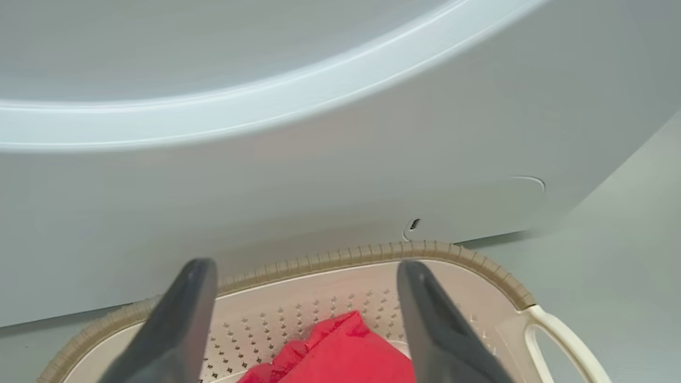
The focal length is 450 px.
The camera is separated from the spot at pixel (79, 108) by 18.4 centimeters.
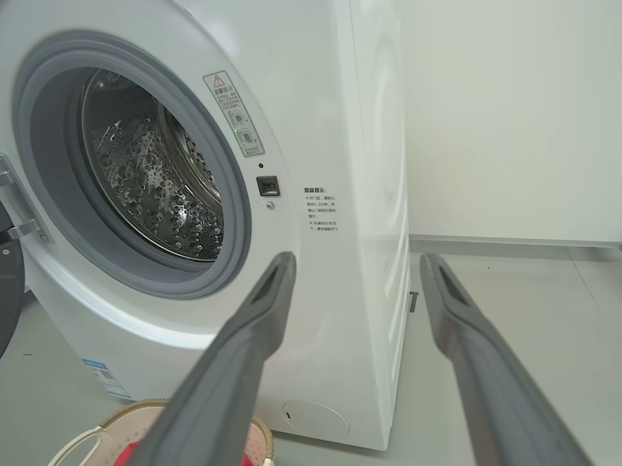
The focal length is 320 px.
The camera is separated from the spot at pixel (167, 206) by 52.4 centimeters.
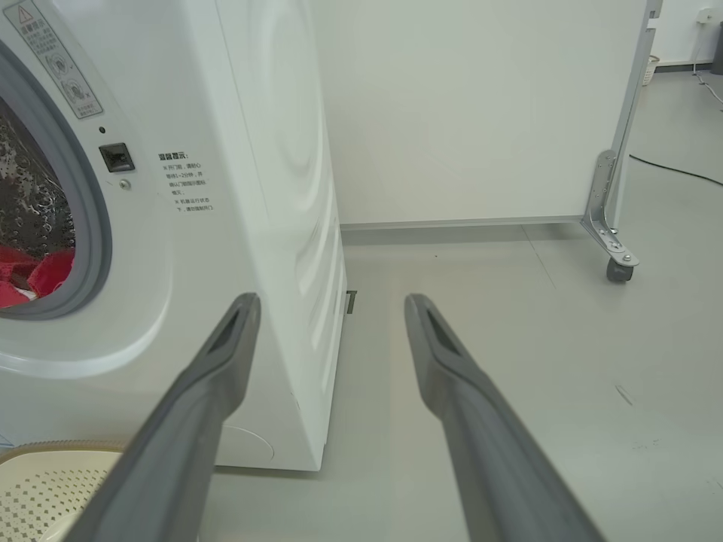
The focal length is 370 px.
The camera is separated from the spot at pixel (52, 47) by 22.4 centimeters.
